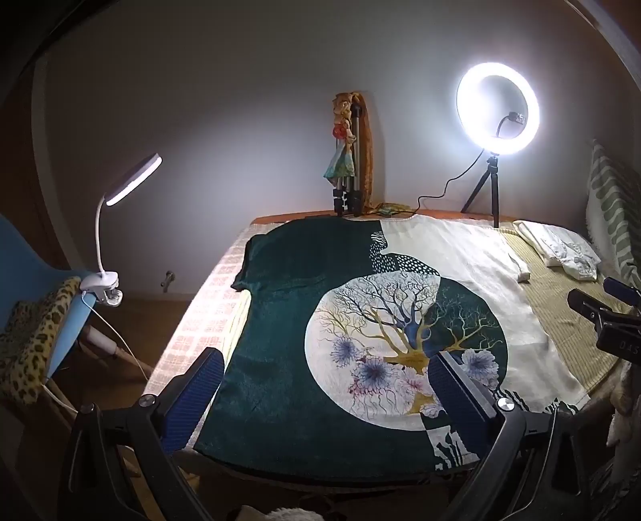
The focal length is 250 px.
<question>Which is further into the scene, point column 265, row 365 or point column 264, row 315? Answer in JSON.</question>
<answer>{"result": "point column 264, row 315"}</answer>
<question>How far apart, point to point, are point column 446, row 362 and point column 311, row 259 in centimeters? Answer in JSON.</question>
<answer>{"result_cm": 40}</answer>
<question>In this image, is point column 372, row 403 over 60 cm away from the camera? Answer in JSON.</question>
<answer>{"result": false}</answer>
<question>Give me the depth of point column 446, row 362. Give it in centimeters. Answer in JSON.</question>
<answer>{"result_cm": 9}</answer>
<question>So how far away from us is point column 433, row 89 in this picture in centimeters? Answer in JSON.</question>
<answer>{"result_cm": 46}</answer>
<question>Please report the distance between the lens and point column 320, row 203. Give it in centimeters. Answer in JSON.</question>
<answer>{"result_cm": 70}</answer>
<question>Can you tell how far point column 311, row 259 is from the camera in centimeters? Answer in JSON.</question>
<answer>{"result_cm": 47}</answer>
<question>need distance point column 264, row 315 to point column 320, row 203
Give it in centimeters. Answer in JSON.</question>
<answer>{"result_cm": 44}</answer>
